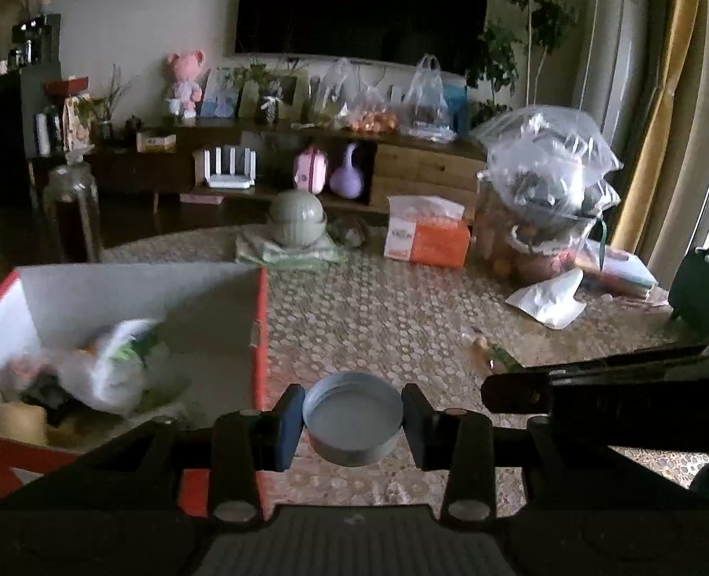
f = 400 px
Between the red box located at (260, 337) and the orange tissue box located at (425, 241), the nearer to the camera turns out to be the red box.
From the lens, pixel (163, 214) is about 1861 mm away.
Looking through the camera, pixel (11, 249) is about 1459 mm away.
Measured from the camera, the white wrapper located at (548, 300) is 547 mm away.
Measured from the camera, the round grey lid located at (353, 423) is 137 mm away.
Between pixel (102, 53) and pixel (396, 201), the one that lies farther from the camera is pixel (102, 53).
